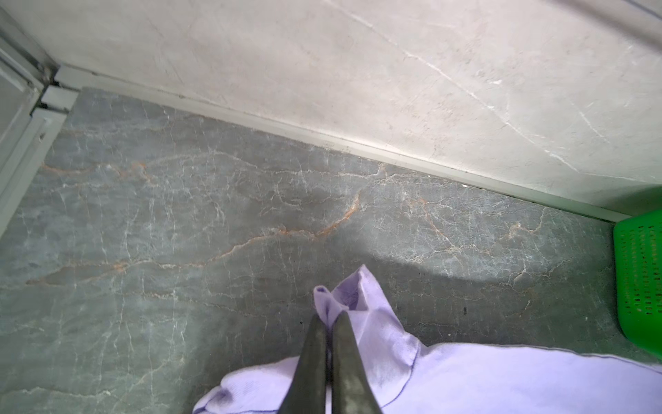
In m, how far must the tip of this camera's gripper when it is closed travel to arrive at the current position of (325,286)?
0.19

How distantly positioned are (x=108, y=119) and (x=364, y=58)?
0.971 feet

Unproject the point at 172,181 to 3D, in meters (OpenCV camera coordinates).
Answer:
(-0.182, -0.018, 0.265)

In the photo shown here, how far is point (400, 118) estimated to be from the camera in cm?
30.7

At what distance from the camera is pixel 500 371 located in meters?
0.24

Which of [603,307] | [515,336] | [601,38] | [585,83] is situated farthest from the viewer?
[603,307]

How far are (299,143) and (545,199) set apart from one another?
1.431 feet

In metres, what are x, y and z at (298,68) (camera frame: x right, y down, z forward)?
(-0.036, -0.133, 0.252)

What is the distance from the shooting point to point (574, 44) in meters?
0.20

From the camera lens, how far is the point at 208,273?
9.78 inches

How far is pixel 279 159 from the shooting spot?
30.3cm

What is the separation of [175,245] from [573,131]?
50.9cm

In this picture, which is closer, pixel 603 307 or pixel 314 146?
pixel 314 146

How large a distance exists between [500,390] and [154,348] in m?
0.34

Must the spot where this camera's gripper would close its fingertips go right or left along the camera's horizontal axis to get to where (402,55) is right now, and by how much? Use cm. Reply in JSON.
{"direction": "right", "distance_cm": 7.2}

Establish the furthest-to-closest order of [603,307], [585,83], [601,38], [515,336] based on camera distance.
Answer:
1. [603,307]
2. [515,336]
3. [585,83]
4. [601,38]

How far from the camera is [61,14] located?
0.732ft

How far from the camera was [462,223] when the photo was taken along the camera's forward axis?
34.7 centimetres

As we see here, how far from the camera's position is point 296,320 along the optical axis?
257 millimetres

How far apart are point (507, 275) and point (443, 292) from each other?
0.11 metres

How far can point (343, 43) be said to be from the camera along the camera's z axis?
223mm

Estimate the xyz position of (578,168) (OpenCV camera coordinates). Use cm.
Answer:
(40.3, -4.5, 37.6)

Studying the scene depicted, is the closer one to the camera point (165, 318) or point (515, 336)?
point (165, 318)

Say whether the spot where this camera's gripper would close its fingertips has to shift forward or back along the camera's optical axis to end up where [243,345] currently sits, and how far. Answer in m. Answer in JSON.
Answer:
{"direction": "forward", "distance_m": 0.145}

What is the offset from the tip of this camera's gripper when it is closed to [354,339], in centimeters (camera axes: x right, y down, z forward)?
(0.9, -0.7, -1.7)

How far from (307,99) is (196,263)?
21.9 centimetres

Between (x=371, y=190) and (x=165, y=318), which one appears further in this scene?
(x=371, y=190)
